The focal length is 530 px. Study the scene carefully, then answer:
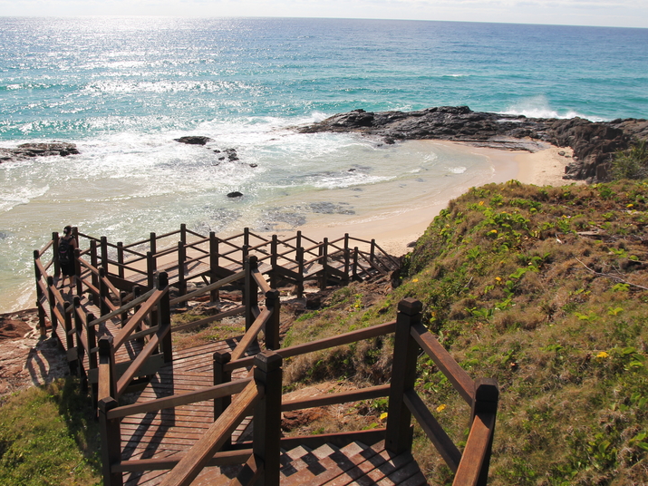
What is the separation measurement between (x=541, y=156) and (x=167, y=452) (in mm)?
35842

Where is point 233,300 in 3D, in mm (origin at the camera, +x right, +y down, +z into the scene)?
(-2513, 1584, 14636)

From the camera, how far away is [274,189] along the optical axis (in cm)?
2881

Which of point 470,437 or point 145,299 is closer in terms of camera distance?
point 470,437

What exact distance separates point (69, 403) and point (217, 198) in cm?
1901

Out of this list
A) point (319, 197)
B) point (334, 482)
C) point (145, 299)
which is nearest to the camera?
point (334, 482)

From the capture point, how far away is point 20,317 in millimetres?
14089

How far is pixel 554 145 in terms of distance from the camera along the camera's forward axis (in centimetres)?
4003

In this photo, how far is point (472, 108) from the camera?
57317 mm

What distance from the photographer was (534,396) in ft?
18.1

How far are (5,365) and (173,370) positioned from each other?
590 centimetres

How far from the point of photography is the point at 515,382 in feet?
19.1

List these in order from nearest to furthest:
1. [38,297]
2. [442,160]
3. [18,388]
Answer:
[18,388] → [38,297] → [442,160]

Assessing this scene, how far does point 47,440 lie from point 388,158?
31.0 metres

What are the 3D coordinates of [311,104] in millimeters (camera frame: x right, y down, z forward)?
(-1400, -14702, 56479)

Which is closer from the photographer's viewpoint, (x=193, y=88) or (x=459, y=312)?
(x=459, y=312)

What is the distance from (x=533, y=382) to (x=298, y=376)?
11.2 feet

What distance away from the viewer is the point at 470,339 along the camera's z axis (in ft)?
23.2

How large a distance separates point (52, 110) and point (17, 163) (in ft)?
68.0

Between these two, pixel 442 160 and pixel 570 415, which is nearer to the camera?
pixel 570 415

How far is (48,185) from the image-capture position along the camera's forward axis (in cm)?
2778

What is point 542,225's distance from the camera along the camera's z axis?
979 centimetres

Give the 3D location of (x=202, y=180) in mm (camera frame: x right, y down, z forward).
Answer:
(-6952, -3551, 29988)
